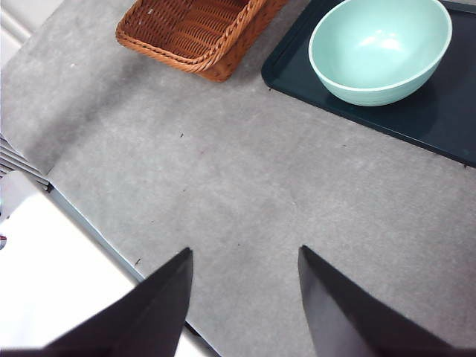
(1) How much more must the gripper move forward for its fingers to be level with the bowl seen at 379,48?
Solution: Roughly 27.8 centimetres.
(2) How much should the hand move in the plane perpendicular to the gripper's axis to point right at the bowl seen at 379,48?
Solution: 14.3 centimetres right and 7.0 centimetres up to line up with the bowl seen at 379,48.
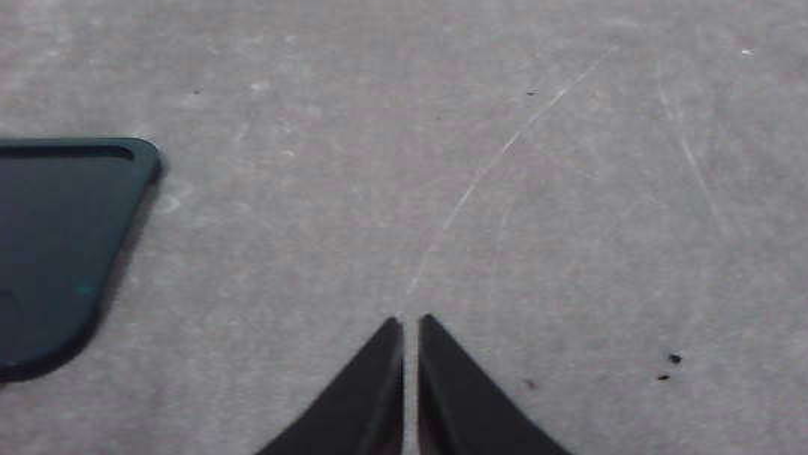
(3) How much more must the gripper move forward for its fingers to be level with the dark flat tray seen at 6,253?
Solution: Roughly 16.5 centimetres.
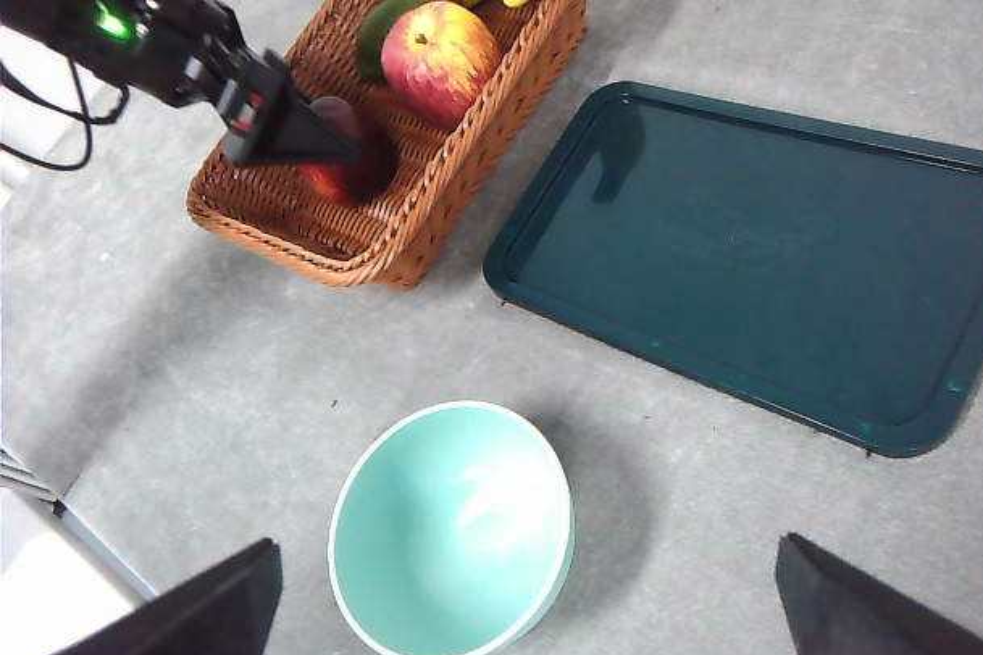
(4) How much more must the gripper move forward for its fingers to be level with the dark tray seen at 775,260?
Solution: Roughly 27.2 centimetres.
